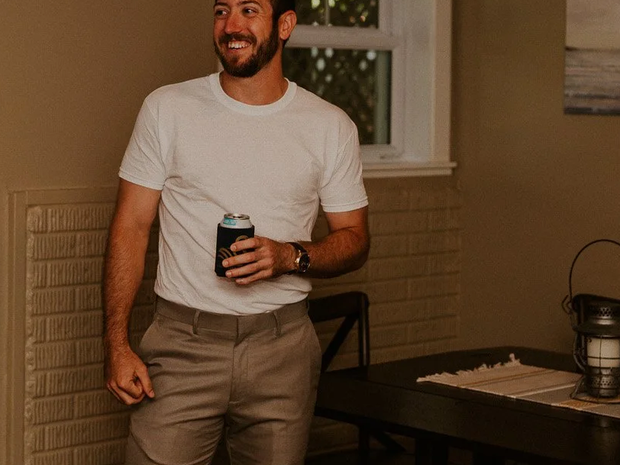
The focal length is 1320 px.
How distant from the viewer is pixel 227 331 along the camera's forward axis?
3.12m

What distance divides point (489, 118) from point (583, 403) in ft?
6.13

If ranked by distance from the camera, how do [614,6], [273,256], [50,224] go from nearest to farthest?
1. [273,256]
2. [50,224]
3. [614,6]

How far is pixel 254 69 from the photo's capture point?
125 inches

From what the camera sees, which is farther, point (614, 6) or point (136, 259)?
point (614, 6)

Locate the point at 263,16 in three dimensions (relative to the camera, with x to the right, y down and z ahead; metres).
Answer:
(-0.11, -0.52, 3.17)

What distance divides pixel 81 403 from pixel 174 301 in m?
1.00

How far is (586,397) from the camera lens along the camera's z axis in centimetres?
347

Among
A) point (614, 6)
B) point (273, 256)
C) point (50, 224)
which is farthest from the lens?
point (614, 6)

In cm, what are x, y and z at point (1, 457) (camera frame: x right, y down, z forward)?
(-91, 67, 390)

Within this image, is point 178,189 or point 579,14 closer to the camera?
point 178,189

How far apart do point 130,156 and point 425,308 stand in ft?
6.94

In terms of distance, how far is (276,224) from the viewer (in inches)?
126

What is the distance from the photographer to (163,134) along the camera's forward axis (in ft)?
10.5

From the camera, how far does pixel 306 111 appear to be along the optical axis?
10.7 ft

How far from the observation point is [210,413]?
3145 mm

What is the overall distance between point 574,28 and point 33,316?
221 cm

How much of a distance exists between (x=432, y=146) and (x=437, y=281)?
51 cm

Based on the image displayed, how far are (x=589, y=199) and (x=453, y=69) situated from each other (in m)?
0.75

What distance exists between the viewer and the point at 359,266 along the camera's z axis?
327 centimetres

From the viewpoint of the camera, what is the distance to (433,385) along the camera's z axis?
3.64 meters

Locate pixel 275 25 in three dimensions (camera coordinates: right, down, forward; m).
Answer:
(-0.08, -0.51, 3.21)
